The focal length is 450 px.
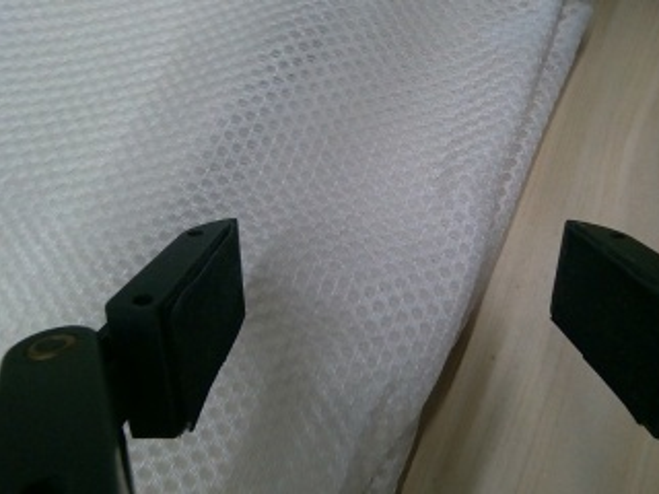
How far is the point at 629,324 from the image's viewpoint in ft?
0.236

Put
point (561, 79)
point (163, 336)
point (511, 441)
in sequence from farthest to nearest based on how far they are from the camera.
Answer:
1. point (561, 79)
2. point (511, 441)
3. point (163, 336)

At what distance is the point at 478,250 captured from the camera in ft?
0.413

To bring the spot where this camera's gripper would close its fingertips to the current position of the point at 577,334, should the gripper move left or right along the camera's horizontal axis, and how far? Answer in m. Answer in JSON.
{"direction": "right", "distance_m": 0.030}

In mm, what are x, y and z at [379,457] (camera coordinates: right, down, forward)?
(13, 55, 114)

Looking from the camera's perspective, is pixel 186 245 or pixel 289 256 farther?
pixel 289 256

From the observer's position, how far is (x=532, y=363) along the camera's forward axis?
11.9 centimetres

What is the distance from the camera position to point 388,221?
0.129 metres

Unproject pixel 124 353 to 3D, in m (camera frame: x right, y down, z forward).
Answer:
(-0.031, 0.016, 0.070)

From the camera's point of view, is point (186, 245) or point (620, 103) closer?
point (186, 245)

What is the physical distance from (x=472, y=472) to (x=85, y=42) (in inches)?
6.73

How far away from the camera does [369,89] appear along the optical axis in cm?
13.8

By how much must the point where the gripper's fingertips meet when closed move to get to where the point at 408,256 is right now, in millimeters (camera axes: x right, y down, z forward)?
(3, 1, 16)

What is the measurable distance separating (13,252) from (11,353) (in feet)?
0.258

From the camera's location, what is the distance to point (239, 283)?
10.0cm

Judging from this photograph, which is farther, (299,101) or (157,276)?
(299,101)

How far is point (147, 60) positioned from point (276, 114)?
0.148 ft

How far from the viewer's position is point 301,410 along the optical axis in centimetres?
11.8

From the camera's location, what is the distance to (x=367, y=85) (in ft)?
0.455

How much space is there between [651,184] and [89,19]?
0.602 ft

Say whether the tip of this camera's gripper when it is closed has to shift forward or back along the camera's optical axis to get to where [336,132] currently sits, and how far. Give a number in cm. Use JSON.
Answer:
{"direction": "forward", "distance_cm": 2.6}

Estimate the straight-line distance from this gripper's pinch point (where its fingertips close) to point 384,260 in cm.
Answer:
1.7

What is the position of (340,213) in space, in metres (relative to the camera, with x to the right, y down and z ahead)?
(0.004, -0.010, 0.130)

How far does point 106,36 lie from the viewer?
14.7 centimetres

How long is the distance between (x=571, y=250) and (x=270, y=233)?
0.079 meters

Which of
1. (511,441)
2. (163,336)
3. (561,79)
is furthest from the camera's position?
(561,79)

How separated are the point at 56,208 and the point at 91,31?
0.058 metres
